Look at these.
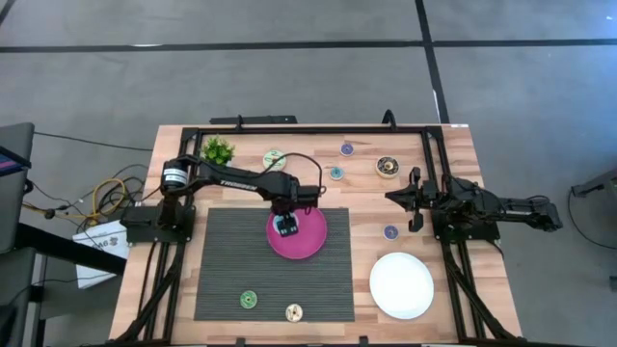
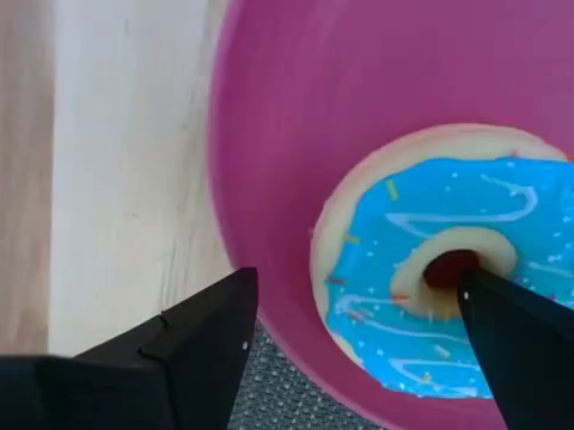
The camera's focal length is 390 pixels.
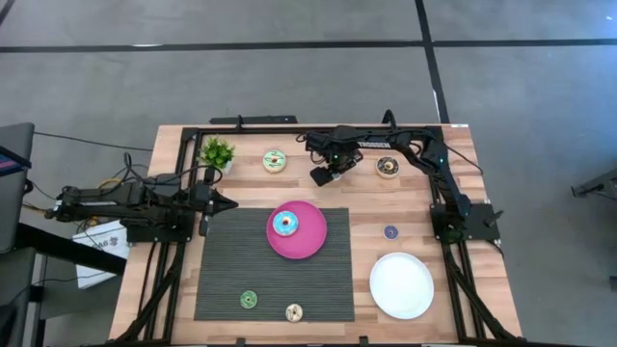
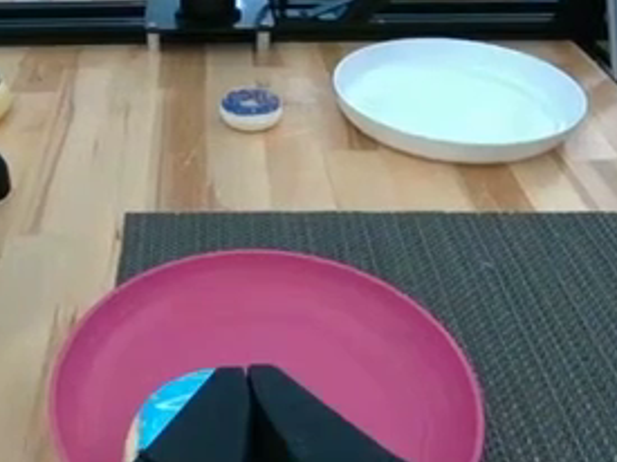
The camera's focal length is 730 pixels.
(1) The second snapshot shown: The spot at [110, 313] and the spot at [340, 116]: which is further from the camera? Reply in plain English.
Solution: As for the spot at [110, 313] and the spot at [340, 116], the farther away is the spot at [110, 313].
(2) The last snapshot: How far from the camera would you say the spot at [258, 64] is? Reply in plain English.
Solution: From the lens, the spot at [258, 64] is about 698 mm away.
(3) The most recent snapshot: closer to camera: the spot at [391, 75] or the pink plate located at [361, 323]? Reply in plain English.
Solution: Checking the spot at [391, 75] against the pink plate located at [361, 323], the one with less depth is the pink plate located at [361, 323].
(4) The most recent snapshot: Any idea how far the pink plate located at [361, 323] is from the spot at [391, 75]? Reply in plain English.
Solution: Measured in 3D, the distance from the pink plate located at [361, 323] to the spot at [391, 75] is 330 mm.
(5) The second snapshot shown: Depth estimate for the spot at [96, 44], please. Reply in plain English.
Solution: From the lens, the spot at [96, 44] is about 123 mm away.
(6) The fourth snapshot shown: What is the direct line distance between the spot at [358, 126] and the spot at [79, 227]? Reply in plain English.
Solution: distance from the spot at [358, 126] to the spot at [79, 227] is roughly 242 mm
